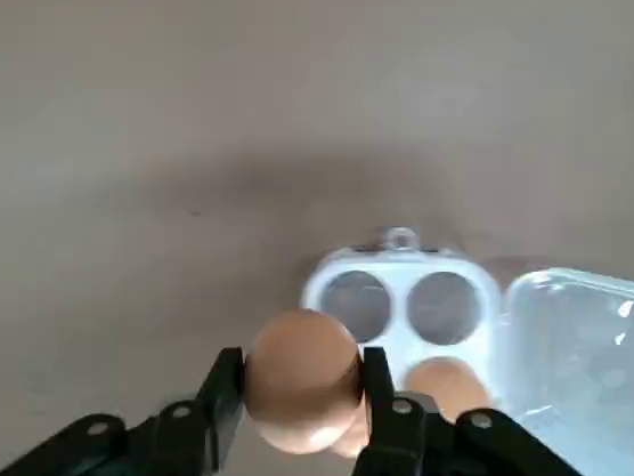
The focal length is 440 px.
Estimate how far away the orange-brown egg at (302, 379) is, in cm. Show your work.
Actual size ≈ 4.4 cm
Opposite edges: (302, 309), (302, 452)
Size in pixels = 452 − 309 = 143 px
Distance = focal length × actual size / size in pixels = 440 × 4.4 / 143 = 13.5 cm
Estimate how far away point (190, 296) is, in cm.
26.5
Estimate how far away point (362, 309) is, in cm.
23.6
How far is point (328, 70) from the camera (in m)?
0.242
